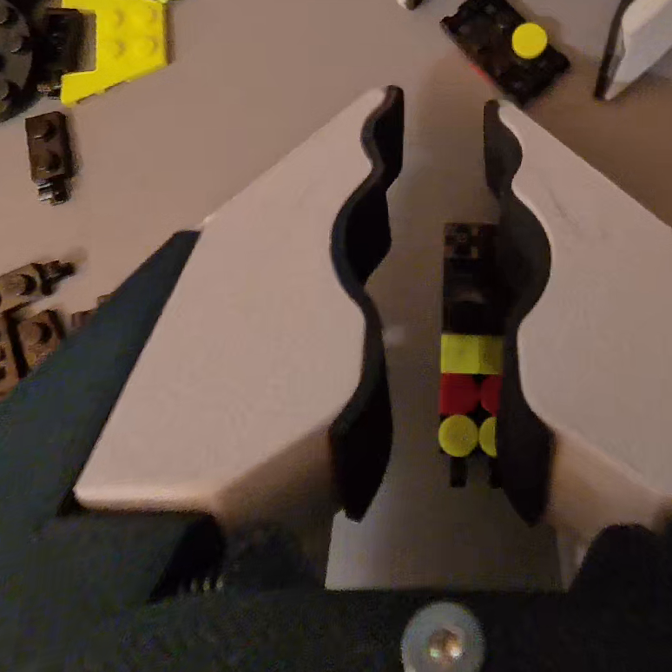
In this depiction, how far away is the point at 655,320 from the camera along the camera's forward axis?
0.079 m

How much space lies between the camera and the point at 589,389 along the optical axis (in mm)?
74

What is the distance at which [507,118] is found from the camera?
11.3 centimetres

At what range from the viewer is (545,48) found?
0.485 feet

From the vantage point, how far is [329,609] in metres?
0.059

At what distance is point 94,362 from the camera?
8.5cm
